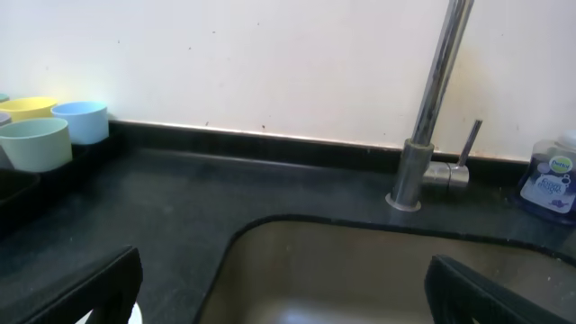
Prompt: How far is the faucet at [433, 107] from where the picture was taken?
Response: It's 35.3 cm away.

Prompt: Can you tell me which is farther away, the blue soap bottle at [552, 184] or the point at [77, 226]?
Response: The blue soap bottle at [552, 184] is deeper.

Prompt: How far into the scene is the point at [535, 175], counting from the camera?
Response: Somewhere near 42.5 cm.

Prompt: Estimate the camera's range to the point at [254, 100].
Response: 49.8 cm or so.

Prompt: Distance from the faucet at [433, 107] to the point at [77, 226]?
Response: It's about 44.5 cm.

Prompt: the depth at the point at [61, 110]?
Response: It's roughly 46.8 cm from the lens.

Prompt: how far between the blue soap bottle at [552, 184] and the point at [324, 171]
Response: I get 32.0 cm.

